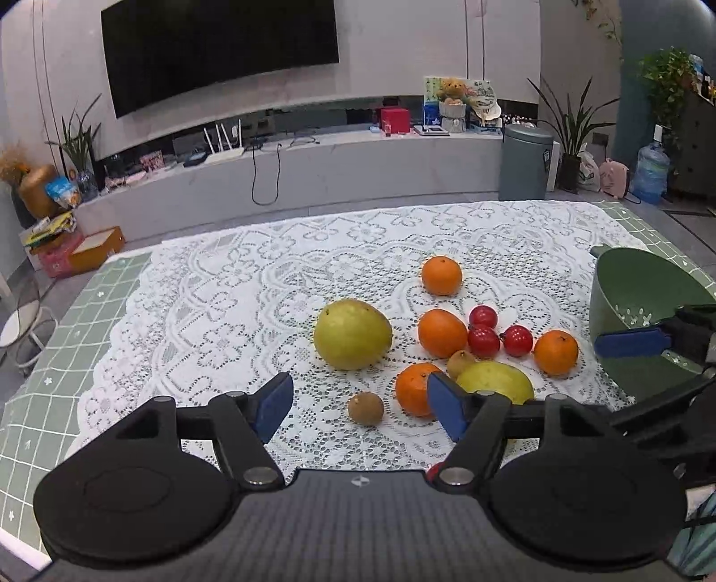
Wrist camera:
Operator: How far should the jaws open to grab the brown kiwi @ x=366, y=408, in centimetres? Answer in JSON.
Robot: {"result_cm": 2.9}
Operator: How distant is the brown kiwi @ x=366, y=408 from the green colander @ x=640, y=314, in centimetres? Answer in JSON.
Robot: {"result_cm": 35.9}
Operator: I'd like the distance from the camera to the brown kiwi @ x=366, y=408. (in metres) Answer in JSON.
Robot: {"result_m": 0.249}
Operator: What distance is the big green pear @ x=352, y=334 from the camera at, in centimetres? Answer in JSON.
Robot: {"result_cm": 27.3}
